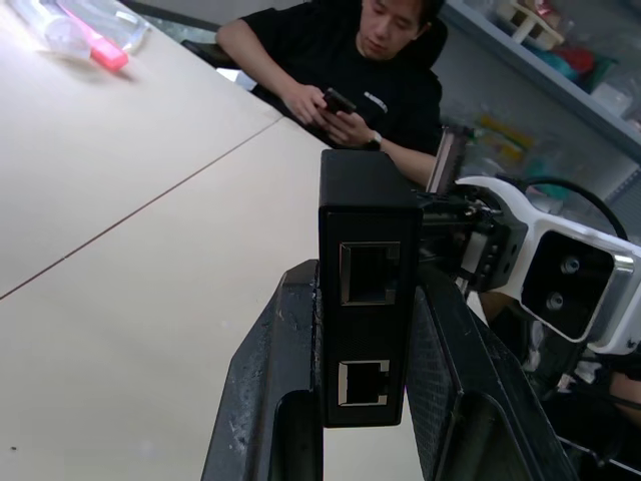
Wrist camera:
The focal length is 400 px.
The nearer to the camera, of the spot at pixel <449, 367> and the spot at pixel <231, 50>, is the spot at pixel <449, 367>.
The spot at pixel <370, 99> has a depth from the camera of 100.2 centimeters.
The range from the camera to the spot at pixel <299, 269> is 8.8 centimeters.
